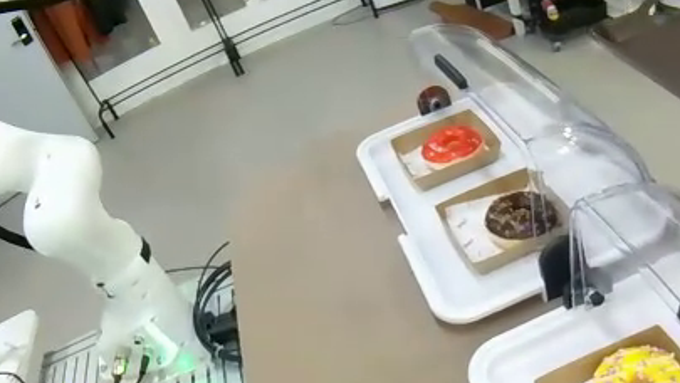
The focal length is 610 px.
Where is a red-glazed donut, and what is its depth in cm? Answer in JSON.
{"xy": [452, 143], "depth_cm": 88.9}
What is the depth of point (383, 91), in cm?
302.3
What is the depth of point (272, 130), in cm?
311.6
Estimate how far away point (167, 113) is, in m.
3.882
